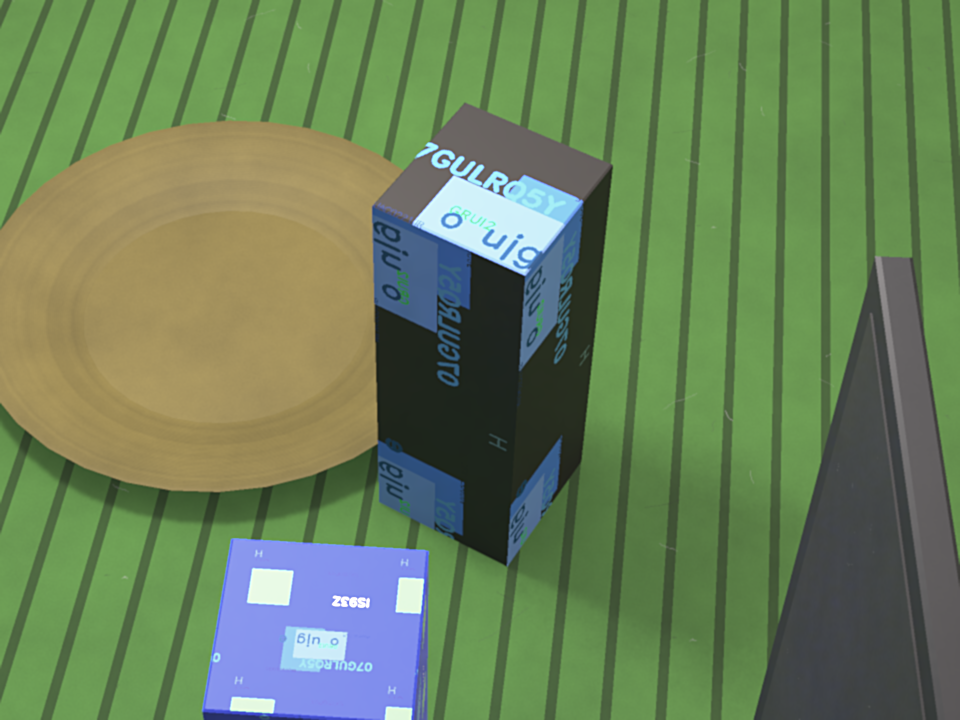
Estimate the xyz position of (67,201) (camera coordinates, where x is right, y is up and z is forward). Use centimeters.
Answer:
(-21.6, 8.3, 102.0)

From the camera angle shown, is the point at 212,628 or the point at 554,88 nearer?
the point at 212,628

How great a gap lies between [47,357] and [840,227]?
42.0 centimetres

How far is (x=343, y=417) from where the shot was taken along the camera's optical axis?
0.937m

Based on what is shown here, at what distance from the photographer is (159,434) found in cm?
93.1

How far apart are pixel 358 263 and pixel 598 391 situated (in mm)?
146

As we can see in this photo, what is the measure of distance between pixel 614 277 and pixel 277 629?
1.341 feet

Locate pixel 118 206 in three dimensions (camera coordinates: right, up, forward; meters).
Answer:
(-0.190, 0.081, 1.026)

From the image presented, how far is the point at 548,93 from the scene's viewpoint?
1106 millimetres

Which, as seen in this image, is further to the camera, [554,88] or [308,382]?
[554,88]

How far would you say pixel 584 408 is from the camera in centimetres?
90.2

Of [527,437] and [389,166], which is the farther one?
[389,166]

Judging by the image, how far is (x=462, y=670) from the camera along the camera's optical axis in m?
0.862

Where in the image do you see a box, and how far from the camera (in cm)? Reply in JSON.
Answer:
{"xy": [486, 327], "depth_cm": 78.1}

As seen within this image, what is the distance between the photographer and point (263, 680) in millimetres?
643

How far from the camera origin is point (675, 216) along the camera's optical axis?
1046 mm

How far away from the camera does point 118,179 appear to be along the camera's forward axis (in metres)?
1.033

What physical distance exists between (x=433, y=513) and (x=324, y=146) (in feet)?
0.805
